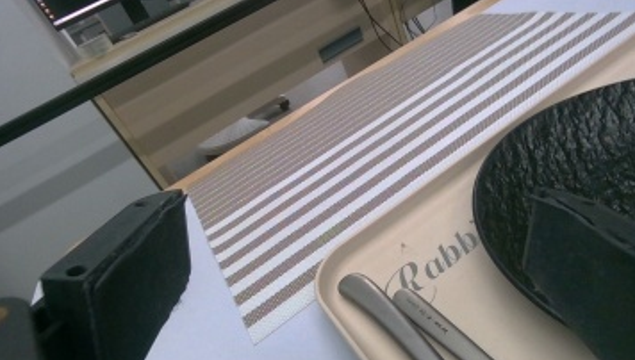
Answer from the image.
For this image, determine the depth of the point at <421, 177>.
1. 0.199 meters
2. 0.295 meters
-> 2
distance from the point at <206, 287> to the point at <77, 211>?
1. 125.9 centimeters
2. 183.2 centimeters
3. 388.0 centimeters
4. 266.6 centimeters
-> 1
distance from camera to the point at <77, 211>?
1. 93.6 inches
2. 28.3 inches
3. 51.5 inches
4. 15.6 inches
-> 3
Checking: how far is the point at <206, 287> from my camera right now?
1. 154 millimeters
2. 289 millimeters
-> 2
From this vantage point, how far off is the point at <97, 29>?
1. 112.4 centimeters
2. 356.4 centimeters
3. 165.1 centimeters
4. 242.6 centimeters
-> 3
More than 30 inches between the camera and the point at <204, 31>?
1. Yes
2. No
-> 1
